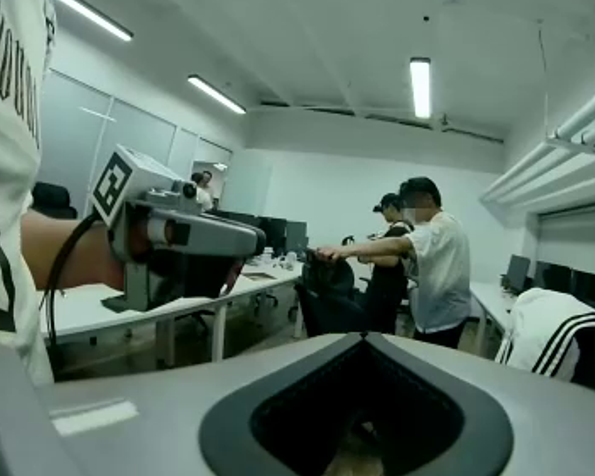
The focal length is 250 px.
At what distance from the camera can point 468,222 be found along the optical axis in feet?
11.748

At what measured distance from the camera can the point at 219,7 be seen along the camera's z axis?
2.464 m

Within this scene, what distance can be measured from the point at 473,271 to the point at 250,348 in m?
3.504

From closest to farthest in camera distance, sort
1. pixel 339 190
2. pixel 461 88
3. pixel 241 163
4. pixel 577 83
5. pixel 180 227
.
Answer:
pixel 180 227 < pixel 577 83 < pixel 461 88 < pixel 339 190 < pixel 241 163

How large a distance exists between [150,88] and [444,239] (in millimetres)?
4438

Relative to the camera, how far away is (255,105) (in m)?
5.294

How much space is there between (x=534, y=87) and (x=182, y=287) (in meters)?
3.910

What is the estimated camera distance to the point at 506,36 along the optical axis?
1.497 m

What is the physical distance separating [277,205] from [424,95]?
11.451 feet

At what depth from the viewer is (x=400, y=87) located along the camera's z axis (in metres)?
3.200

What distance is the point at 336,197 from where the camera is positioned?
4.649 meters

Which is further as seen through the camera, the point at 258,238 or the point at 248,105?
the point at 248,105

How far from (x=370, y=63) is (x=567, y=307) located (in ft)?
11.825

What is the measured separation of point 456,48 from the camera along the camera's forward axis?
1.994 metres

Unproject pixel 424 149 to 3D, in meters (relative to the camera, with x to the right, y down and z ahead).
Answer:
(2.207, -1.577, 3.964)

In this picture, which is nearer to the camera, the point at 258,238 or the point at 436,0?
the point at 258,238

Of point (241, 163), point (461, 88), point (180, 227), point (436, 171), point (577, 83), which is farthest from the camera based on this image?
point (241, 163)

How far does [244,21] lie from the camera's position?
2658 mm

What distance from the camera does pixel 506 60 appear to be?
1.800m

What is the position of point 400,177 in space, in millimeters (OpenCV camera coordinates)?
(1787, -1076, 4135)

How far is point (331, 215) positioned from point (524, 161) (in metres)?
3.411

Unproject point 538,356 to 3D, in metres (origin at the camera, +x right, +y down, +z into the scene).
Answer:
(0.444, 0.251, 0.334)
